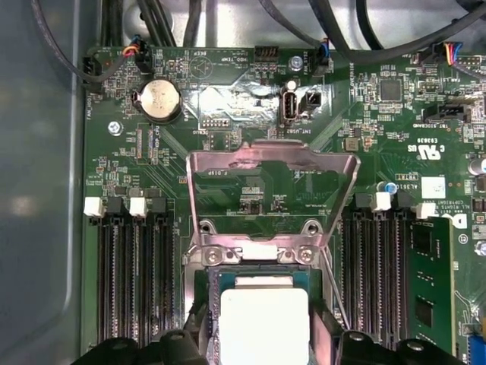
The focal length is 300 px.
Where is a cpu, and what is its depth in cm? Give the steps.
Position in the image: (262, 320)
Edge pixels: (219, 320), (309, 320)
Span in the image = 309 - 219 = 90 px
True span: about 4.3 cm
Distance from the camera = focal length * true span / span in the image = 300 * 4.3 / 90 = 14.3 cm
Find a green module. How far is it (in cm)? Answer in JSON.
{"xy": [429, 282], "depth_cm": 13.8}
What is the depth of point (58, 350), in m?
0.135
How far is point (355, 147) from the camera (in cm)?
15.8
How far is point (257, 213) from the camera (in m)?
0.157
